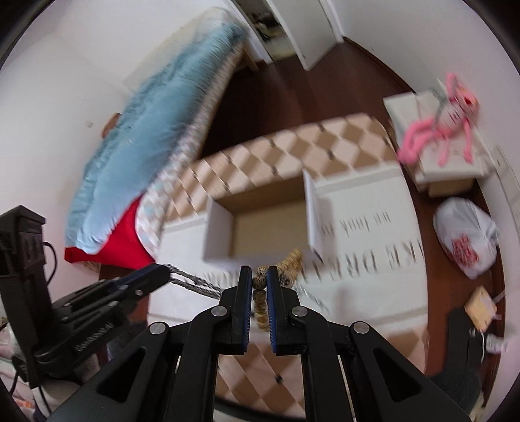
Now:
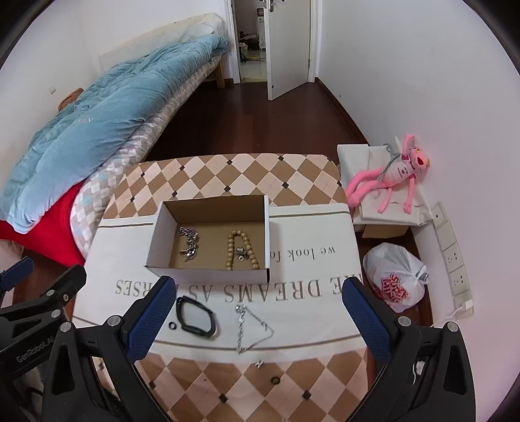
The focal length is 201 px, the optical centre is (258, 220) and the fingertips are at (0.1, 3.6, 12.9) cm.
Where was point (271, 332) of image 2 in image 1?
[326, 311]
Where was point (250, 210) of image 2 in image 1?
[294, 189]
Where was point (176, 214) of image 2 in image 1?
[229, 206]
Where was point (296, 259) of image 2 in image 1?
[350, 231]
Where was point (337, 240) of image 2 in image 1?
[391, 204]
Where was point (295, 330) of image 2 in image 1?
[350, 308]
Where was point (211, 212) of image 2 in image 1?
[259, 198]
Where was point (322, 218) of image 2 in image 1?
[373, 182]
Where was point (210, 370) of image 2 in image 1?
[268, 352]
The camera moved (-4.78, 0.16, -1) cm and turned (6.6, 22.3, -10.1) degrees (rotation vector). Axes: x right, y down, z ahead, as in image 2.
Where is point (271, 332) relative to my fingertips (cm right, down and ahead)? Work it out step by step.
Match in image 1: (326, 311)
Lens distortion: too large to triangulate
Estimated depth ≈ 26.0 cm
Right of the camera ≈ 1.8 cm
Down from the camera ≈ 16.3 cm
Offset = (right, down, depth) - fingertips = (1.8, 16.3, 26.0) - (0.1, 3.6, 12.9) = (1.7, 12.7, 13.1) cm
Is that point where the fingertips would close? no
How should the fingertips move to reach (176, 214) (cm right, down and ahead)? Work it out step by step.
Match in image 1: (229, 206)
Lens distortion: too large to triangulate
Estimated depth ≈ 34.2 cm
Right of the camera ≈ -14.9 cm
Down from the camera ≈ -1.1 cm
Offset = (right, down, depth) - fingertips = (-14.9, -1.1, 34.2) - (0.1, 3.6, 12.9) = (-15.0, -4.7, 21.3) cm
Is that point where the fingertips would close? no
